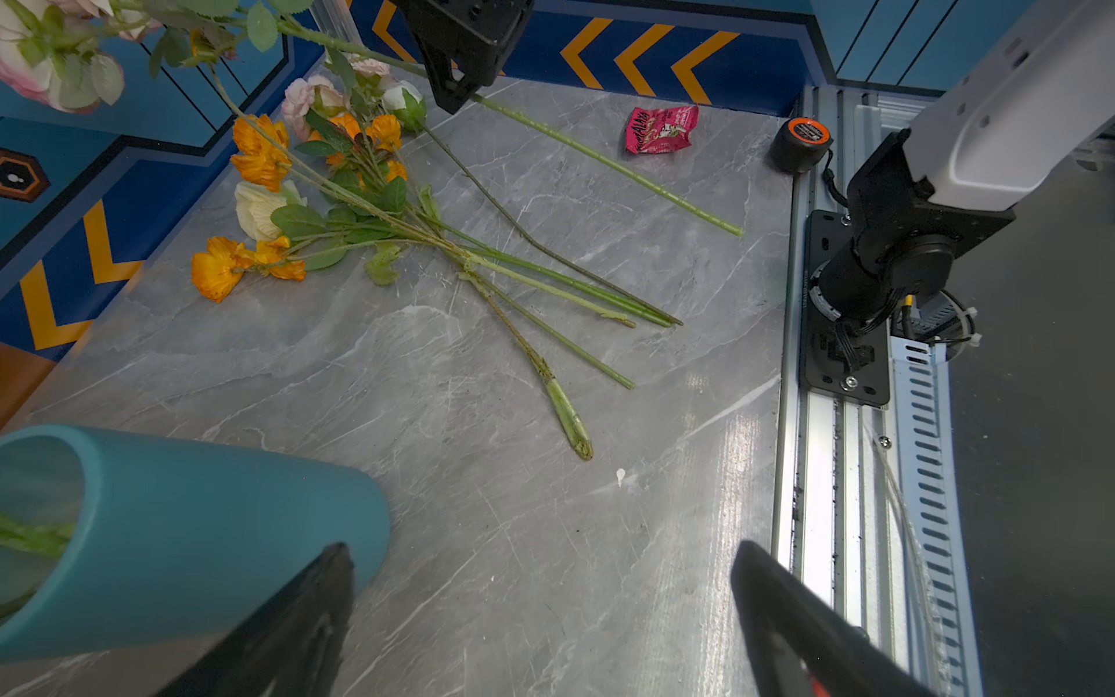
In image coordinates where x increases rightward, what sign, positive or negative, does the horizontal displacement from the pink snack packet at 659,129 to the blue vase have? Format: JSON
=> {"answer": "negative"}
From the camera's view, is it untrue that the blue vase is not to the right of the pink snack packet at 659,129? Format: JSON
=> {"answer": "no"}
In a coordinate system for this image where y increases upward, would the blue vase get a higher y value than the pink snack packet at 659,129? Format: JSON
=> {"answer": "no"}
